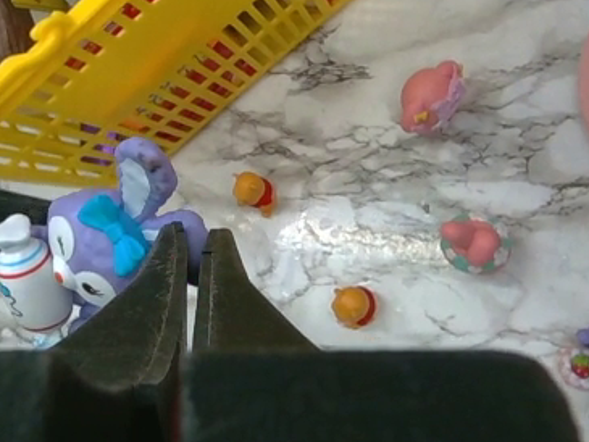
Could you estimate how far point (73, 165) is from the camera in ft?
1.564

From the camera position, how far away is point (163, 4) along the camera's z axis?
0.384 meters

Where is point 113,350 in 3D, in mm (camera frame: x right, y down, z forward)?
(-23, 16, 80)

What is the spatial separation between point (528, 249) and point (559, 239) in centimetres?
2.1

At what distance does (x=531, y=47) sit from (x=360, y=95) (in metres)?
0.132

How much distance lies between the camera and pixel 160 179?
0.466 feet

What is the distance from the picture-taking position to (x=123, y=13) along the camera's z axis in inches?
14.73

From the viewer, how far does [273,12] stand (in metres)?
0.472

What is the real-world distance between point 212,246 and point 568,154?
0.394 m

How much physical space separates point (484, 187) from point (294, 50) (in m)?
0.200

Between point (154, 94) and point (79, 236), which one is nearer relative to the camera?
point (79, 236)

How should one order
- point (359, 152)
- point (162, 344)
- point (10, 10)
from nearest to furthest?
point (162, 344)
point (10, 10)
point (359, 152)

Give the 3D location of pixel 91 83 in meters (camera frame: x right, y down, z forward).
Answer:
(-0.136, -0.092, 0.405)

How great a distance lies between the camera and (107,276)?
16.2 centimetres

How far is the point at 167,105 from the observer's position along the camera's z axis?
496mm

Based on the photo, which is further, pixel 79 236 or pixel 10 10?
pixel 10 10

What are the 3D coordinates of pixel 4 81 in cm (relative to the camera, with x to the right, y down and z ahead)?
(-16.6, -7.9, 34.2)

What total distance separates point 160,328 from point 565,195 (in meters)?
0.423

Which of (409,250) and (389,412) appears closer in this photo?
(389,412)

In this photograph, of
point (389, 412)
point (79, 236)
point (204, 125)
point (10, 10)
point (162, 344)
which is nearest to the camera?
point (389, 412)

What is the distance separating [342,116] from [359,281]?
13.4 cm

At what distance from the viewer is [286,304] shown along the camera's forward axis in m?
0.518

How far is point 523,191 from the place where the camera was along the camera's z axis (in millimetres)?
468
